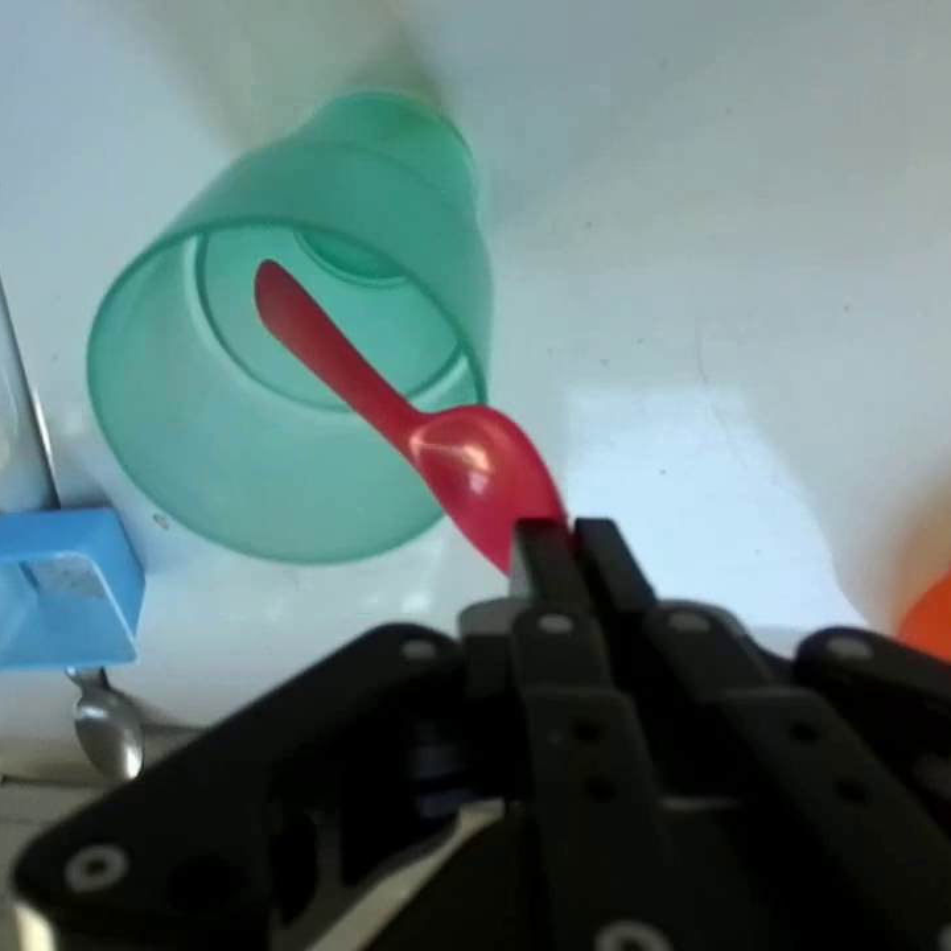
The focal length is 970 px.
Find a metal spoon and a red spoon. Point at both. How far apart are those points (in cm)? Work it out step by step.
Metal spoon: at (110, 727), depth ≈ 49.5 cm
Red spoon: at (477, 472), depth ≈ 18.6 cm
Offset in the image plane ≈ 20.3 cm
Depth offset = 49.5 − 18.6 = 30.9 cm
Total distance = √(offset in the image plane² + depth offset²) = √(20.3² + 30.9²) = 37.0 cm
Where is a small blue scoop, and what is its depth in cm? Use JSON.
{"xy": [62, 596], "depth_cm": 45.1}
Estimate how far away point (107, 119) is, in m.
0.321
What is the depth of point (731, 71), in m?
0.292
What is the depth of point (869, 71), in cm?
28.8
